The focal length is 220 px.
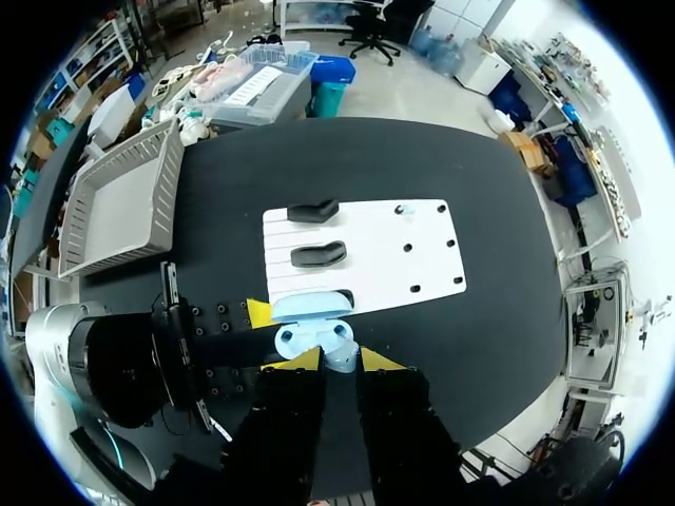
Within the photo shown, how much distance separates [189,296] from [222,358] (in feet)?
0.337

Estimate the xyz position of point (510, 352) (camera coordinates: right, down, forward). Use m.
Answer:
(0.337, 0.176, 0.325)

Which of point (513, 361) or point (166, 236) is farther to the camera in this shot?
point (513, 361)

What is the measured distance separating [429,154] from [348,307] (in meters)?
0.384

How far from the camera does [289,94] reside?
48.9 centimetres

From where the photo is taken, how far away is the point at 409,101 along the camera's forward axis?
1.424m

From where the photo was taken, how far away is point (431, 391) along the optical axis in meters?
0.294

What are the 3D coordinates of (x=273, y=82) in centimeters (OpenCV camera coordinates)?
(-21.3, -56.6, 49.4)

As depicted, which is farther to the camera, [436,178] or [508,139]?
[508,139]

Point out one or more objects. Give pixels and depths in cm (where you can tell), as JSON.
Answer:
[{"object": "open lid", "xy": [311, 307], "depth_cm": 12.6}, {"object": "small light-blue earbud", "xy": [338, 351]}]

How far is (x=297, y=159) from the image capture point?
0.333 meters

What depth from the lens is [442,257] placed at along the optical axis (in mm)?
324

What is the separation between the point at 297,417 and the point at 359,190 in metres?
0.324

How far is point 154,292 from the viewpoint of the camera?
0.261 m

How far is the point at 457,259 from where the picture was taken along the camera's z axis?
328 millimetres

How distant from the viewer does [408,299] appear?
0.999ft

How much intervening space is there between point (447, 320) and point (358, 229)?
7.87 inches
